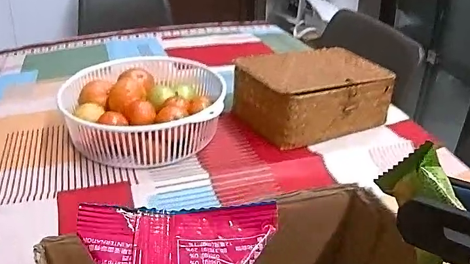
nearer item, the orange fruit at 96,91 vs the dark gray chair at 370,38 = the orange fruit
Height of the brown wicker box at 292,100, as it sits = 9.4 cm
